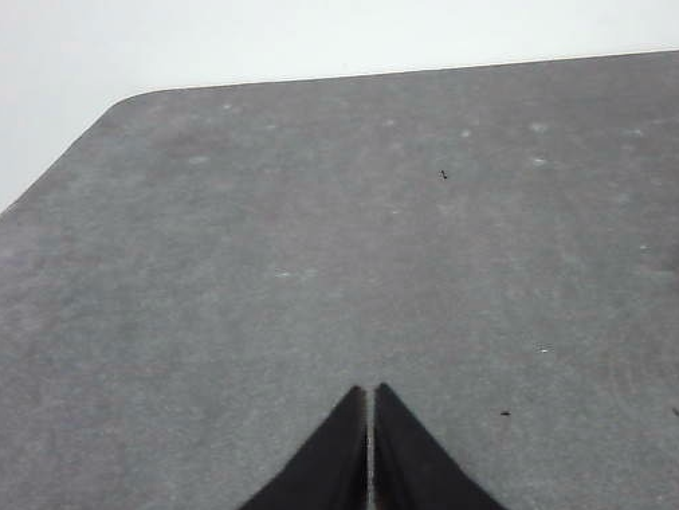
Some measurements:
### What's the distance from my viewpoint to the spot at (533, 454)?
250 mm

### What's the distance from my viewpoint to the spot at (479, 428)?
264 mm

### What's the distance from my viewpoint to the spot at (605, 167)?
459 mm

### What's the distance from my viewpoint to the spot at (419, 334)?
320 mm

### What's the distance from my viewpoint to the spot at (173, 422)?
287 mm

